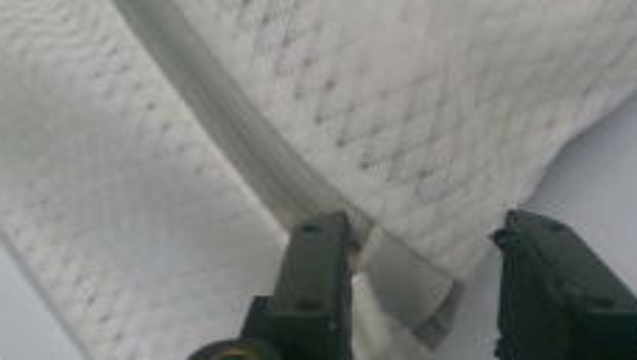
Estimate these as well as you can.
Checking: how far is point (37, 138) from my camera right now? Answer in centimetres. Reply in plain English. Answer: Looking through the camera, point (37, 138) is about 19.8 centimetres away.
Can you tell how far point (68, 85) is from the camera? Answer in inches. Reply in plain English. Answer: The camera is separated from point (68, 85) by 7.6 inches.
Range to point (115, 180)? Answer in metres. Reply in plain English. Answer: In this image, the depth of point (115, 180) is roughly 0.186 metres.
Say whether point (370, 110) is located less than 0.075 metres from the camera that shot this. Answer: no
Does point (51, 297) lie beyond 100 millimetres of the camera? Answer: yes
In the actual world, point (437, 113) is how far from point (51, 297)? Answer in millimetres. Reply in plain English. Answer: The distance from point (437, 113) to point (51, 297) is 127 millimetres.
